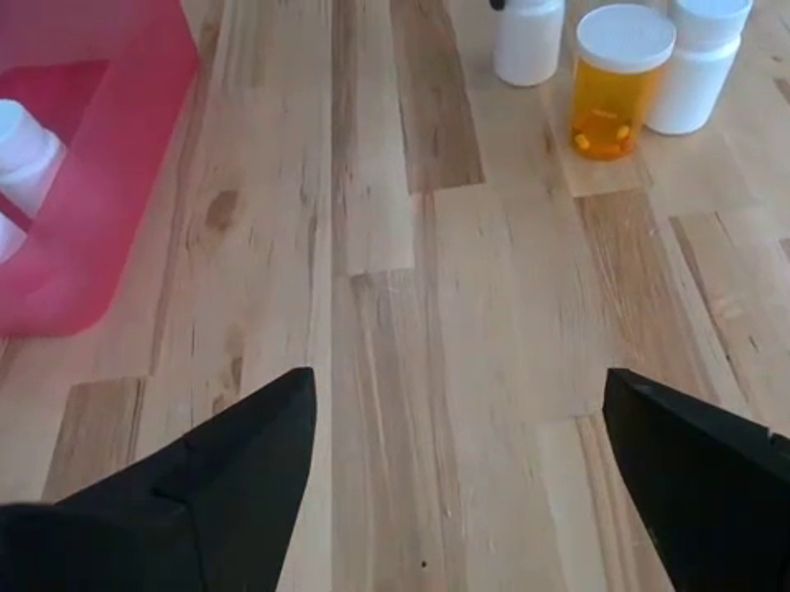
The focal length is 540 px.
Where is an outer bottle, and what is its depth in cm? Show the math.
Position in the image: (515, 60)
Opposite edges: (496, 43), (560, 43)
Size in pixels = 560 - 496 = 64 px
Actual size ~ 3.8 cm
Distance from the camera = focal length * actual size / size in pixels = 540 * 3.8 / 64 = 32.1 cm
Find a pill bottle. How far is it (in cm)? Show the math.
Position in the image: (626, 33)
Opposite edges: (575, 79), (659, 84)
Size in pixels = sqrt((659 - 575)**2 + (84 - 79)**2) = 84 px
Actual size ~ 4.0 cm
Distance from the camera = focal length * actual size / size in pixels = 540 * 4.0 / 84 = 25.7 cm
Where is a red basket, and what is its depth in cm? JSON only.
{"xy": [91, 58], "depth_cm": 40.1}
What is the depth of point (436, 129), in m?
0.33
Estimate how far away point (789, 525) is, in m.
0.06
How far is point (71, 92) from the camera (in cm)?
38.7
